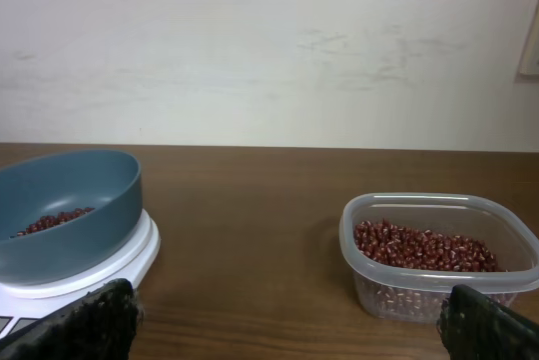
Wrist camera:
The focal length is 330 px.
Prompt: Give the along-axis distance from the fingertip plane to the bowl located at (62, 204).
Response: 25.3 centimeters forward.

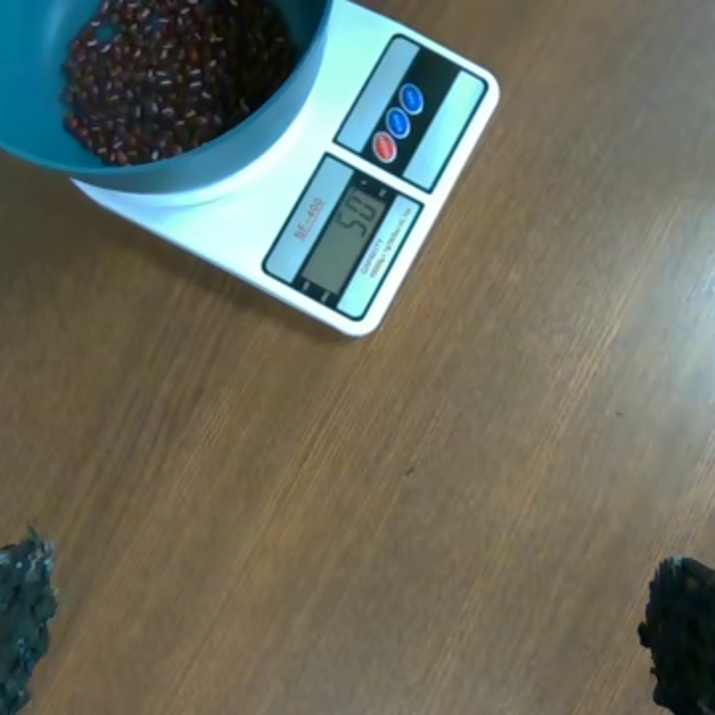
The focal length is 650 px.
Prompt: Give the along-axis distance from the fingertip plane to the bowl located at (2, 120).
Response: 21.0 centimeters forward.

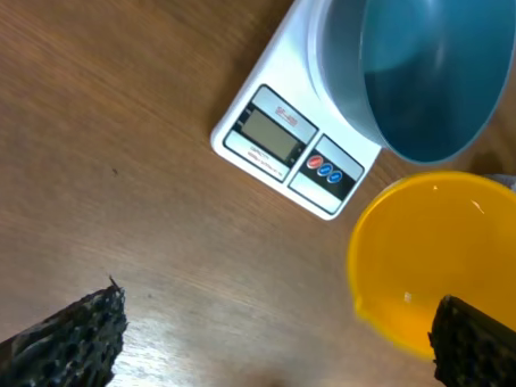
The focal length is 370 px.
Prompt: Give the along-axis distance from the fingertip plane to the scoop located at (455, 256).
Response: 3.8 centimeters forward.

